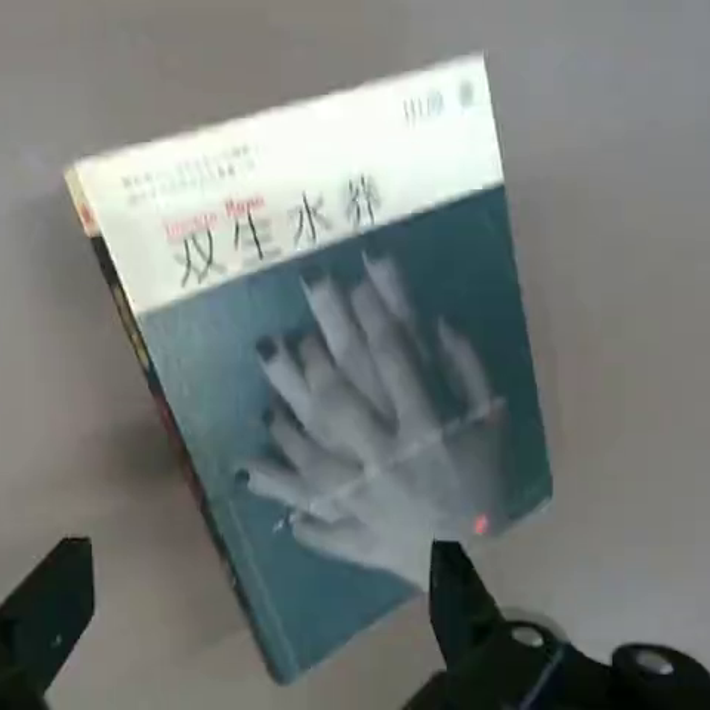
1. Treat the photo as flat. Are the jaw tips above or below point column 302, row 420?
below
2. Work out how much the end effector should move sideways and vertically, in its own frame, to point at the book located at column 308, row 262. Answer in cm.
1.2 cm right; 8.0 cm up
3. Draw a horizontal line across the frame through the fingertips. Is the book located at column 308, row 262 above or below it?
above
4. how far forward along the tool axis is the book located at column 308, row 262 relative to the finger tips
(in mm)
68 mm
